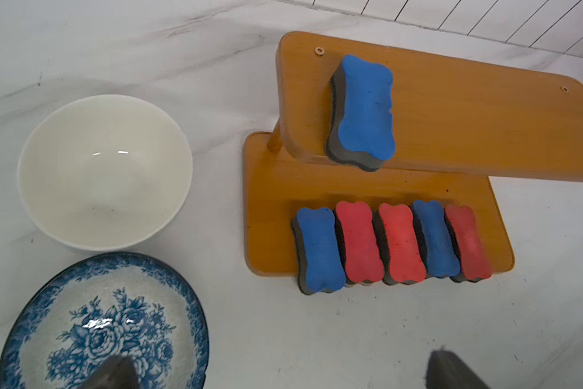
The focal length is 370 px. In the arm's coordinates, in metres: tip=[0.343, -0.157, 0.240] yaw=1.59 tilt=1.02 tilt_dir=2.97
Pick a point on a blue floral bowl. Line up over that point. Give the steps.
Blue floral bowl: at (116, 303)
Where the gripper would land: (190, 378)
Error right in the picture ≈ -0.055 m
Error up in the picture ≈ 0.045 m
Picture right, in the arm's axes = (cos(yaw), sin(yaw)) = (cos(1.59), sin(1.59)) = (-0.019, 1.000)
Picture up, in the arm's axes = (-sin(yaw), cos(yaw)) = (-1.000, -0.019)
Move = error right · picture right + error up · picture up = -0.055 · (-0.019, 1.000) + 0.045 · (-1.000, -0.019) = (-0.044, -0.056) m
New position = tip + move = (0.343, -0.157) + (-0.044, -0.056) = (0.299, -0.213) m
Distance to move = √((-0.044)² + (-0.056)²) = 0.071 m
Lined up already (within 0.02 m)? 0.071 ≥ 0.02, so no
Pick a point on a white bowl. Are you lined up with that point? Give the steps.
White bowl: at (105, 160)
Where the gripper would land: (190, 378)
Error right in the picture ≈ -0.085 m
Error up in the picture ≈ 0.157 m
Picture right, in the arm's axes = (cos(yaw), sin(yaw)) = (cos(1.59), sin(1.59)) = (-0.019, 1.000)
Picture up, in the arm's axes = (-sin(yaw), cos(yaw)) = (-1.000, -0.019)
Move = error right · picture right + error up · picture up = -0.085 · (-0.019, 1.000) + 0.157 · (-1.000, -0.019) = (-0.155, -0.088) m
New position = tip + move = (0.343, -0.157) + (-0.155, -0.088) = (0.188, -0.245) m
Distance to move = √((-0.155)² + (-0.088)²) = 0.178 m
Lined up (within 0.02 m)? 0.178 ≥ 0.02, so no
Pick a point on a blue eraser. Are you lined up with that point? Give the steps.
Blue eraser: at (431, 229)
Where the gripper would land: (190, 378)
Error right in the picture ≈ 0.217 m
Error up in the picture ≈ 0.118 m
Picture right, in the arm's axes = (cos(yaw), sin(yaw)) = (cos(1.59), sin(1.59)) = (-0.019, 1.000)
Picture up, in the arm's axes = (-sin(yaw), cos(yaw)) = (-1.000, -0.019)
Move = error right · picture right + error up · picture up = 0.217 · (-0.019, 1.000) + 0.118 · (-1.000, -0.019) = (-0.122, 0.215) m
New position = tip + move = (0.343, -0.157) + (-0.122, 0.215) = (0.221, 0.058) m
Distance to move = √((-0.122)² + 0.215²) = 0.247 m
Lined up (within 0.02 m)? 0.247 ≥ 0.02, so no
